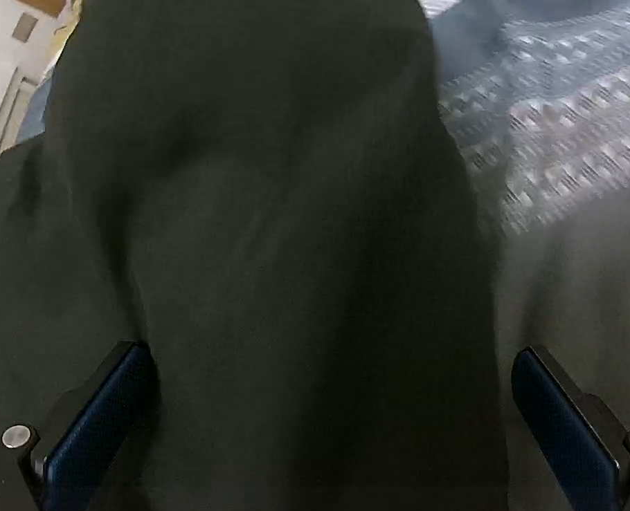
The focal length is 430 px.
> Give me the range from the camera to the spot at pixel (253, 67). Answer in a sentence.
Along the camera's viewing axis, the spot at pixel (253, 67) is 0.091 m out.
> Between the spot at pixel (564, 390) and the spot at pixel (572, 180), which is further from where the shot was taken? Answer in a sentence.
Between the spot at pixel (564, 390) and the spot at pixel (572, 180), the one that lies farther from the camera is the spot at pixel (572, 180).
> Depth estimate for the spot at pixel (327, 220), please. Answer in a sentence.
Looking through the camera, the spot at pixel (327, 220) is about 0.087 m away.
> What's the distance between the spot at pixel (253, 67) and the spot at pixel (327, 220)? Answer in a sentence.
Measured in 3D, the distance from the spot at pixel (253, 67) to the spot at pixel (327, 220) is 0.040 m.
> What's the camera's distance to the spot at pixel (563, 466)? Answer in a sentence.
Relative to the camera, the spot at pixel (563, 466) sits at a depth of 0.072 m.
